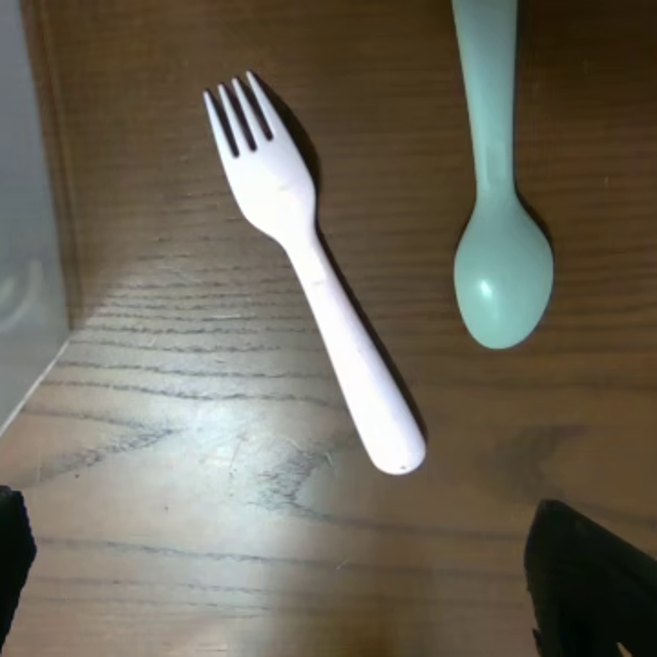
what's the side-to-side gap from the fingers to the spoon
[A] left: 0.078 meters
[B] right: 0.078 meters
B
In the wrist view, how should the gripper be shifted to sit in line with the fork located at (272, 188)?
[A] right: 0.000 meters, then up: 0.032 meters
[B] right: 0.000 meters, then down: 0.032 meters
A
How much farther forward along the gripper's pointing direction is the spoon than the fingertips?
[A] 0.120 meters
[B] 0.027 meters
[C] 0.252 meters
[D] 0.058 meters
A
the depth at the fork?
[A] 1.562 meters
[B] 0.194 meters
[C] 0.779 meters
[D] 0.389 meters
B
